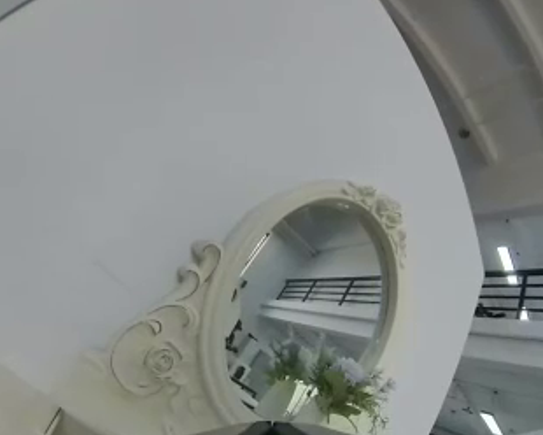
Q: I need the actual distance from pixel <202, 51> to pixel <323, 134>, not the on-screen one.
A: around 372 millimetres
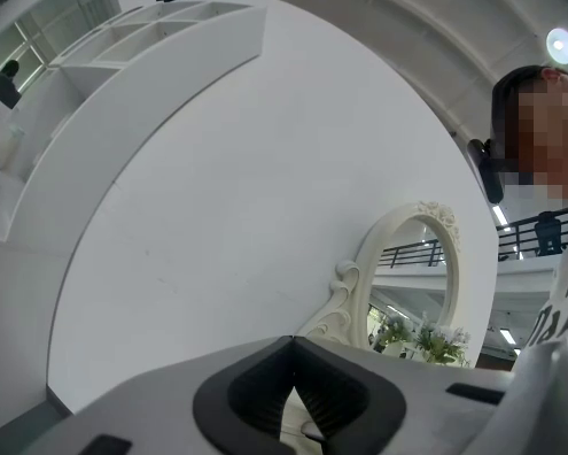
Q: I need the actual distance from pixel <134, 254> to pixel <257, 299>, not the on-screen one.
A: around 374 millimetres
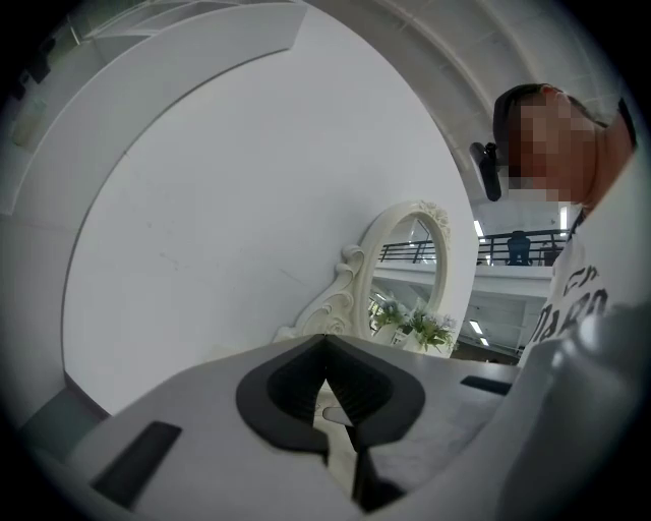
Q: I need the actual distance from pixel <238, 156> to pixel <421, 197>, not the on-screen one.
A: around 738 millimetres
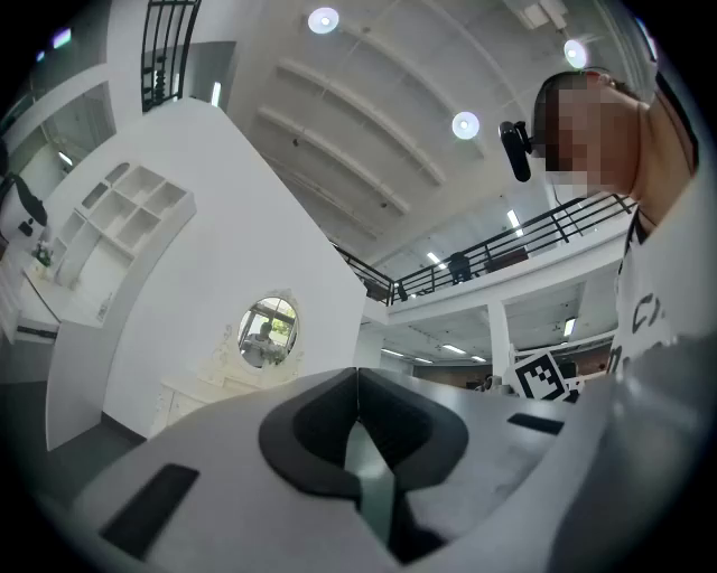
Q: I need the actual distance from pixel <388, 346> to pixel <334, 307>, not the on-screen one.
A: around 4443 millimetres
